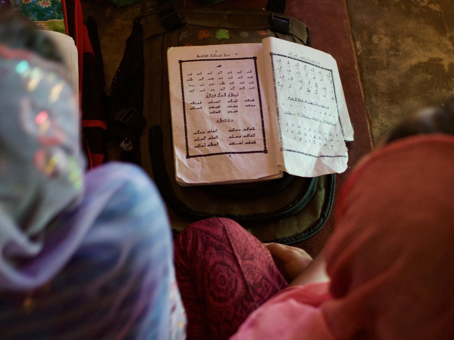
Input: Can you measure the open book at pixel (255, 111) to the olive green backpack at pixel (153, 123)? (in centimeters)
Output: 16.8cm.
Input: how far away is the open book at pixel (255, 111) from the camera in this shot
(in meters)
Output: 0.824m.
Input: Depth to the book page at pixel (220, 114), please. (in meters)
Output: 0.818m.
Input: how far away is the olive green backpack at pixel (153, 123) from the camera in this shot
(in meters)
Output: 0.827m.
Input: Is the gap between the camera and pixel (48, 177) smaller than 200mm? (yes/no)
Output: No.
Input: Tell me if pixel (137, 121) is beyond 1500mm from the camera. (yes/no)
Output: No.
